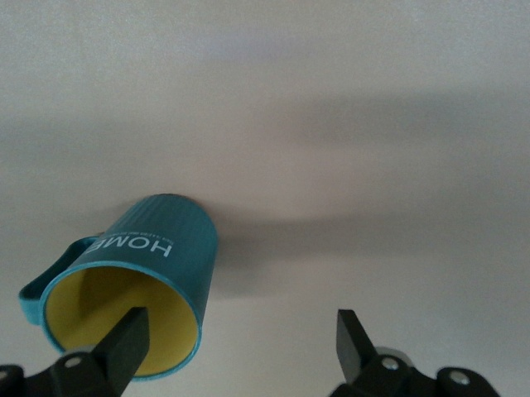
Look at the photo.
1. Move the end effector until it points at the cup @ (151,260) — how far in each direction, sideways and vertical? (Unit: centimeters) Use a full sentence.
For the TCP to aim directly at the cup, the required in-plane correction is 5cm to the left and 3cm up.
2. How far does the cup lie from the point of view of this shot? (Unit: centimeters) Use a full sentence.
Looking through the camera, the cup is about 16cm away.
